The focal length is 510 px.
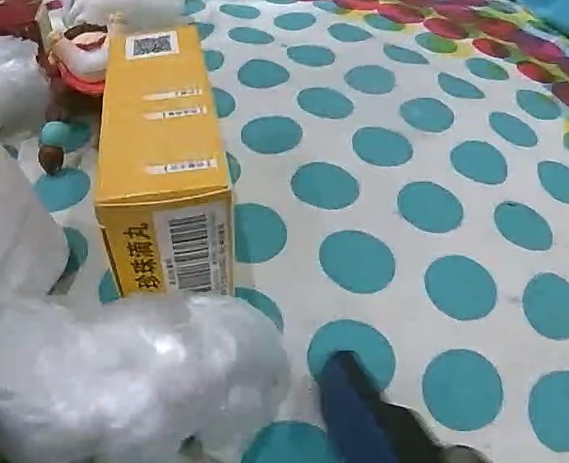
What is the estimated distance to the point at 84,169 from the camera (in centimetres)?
18.4

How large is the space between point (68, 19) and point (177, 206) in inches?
7.97

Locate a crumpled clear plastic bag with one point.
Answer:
(131,388)

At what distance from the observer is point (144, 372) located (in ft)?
0.318

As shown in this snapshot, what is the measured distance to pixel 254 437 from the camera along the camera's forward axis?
0.381ft

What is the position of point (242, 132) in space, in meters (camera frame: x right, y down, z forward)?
(-0.016, -0.039, 0.200)

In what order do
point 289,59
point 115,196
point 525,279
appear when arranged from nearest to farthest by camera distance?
point 115,196 → point 525,279 → point 289,59

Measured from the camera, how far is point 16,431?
0.296ft

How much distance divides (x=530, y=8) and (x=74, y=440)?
1.231 feet

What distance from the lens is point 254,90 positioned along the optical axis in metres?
0.222

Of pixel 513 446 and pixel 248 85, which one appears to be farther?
pixel 248 85

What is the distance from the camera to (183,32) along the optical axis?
0.157 metres

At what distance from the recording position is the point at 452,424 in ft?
0.401

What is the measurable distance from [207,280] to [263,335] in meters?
0.024

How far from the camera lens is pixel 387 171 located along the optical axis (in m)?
0.187

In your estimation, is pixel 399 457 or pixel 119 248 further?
pixel 119 248

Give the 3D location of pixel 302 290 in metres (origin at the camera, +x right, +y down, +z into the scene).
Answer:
(0.005, 0.017, 0.150)

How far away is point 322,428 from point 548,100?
20.2 centimetres
